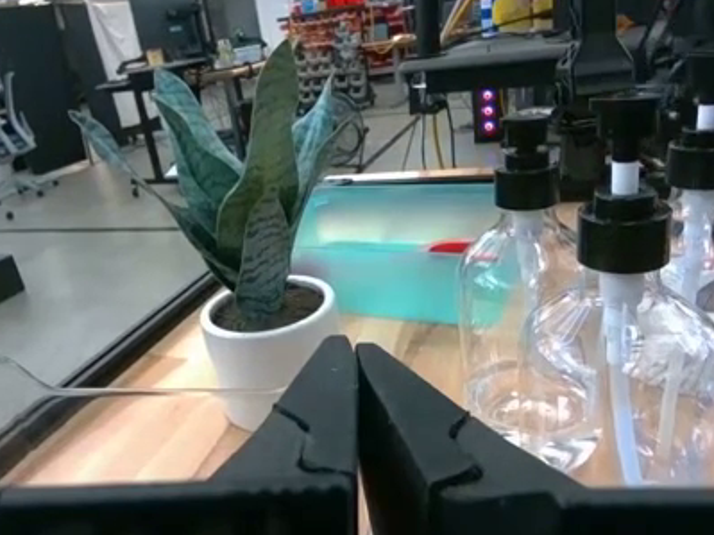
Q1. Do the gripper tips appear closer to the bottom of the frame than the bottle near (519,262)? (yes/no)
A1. Yes.

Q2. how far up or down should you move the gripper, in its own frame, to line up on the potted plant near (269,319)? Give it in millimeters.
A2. It's 125 millimeters down in the gripper's frame.

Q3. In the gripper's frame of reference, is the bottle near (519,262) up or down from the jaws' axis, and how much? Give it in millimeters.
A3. Go 33 millimeters down.

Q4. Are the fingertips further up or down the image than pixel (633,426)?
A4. In the image, the fingertips appear further up.

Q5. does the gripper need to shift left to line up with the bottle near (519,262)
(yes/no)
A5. No.

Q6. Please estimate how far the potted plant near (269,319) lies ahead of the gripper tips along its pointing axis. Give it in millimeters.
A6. Close to 284 millimeters.

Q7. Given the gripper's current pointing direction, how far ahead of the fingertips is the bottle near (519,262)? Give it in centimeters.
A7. 15.2 centimeters forward.

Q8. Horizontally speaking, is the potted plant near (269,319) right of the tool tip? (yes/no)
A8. No.

